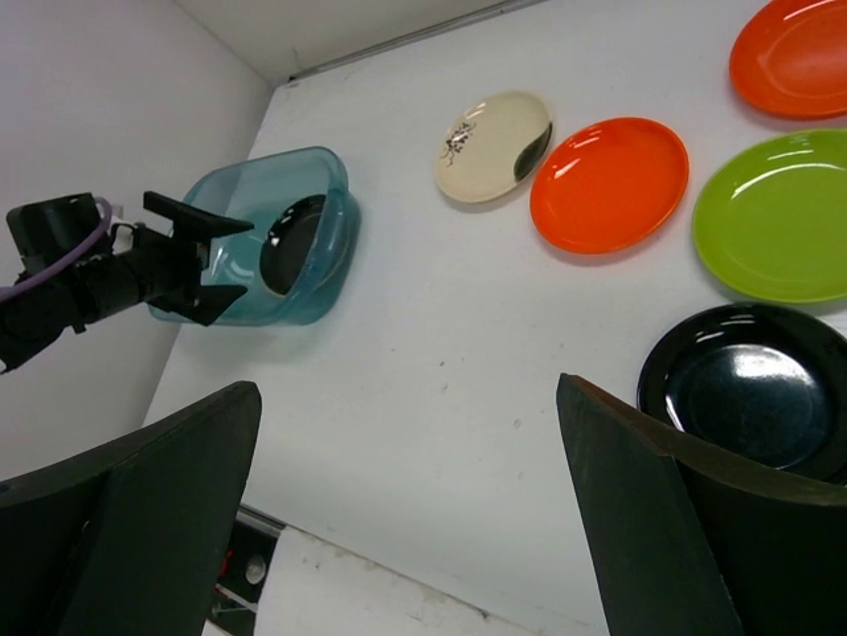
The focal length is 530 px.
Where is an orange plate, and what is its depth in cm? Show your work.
Pixel: (613, 182)
Opposite edges: (551, 243), (666, 128)
Size in pixels = sqrt((666 - 551)**2 + (243 - 128)**2) = 163 px
Physical size ~ 14.9 cm
Distance = focal length * physical size / size in pixels = 530 * 14.9 / 163 = 48.4 cm
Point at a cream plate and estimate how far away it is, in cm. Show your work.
Pixel: (495, 145)
Opposite edges: (446, 193), (540, 100)
Size in pixels = sqrt((540 - 446)**2 + (193 - 100)**2) = 132 px
Physical size ~ 14.8 cm
Distance = focal length * physical size / size in pixels = 530 * 14.8 / 132 = 59.4 cm
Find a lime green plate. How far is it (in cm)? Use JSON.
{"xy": [772, 211], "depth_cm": 41.8}
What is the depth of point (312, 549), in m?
0.550
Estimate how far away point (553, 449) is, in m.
0.452
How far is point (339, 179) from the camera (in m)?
0.632
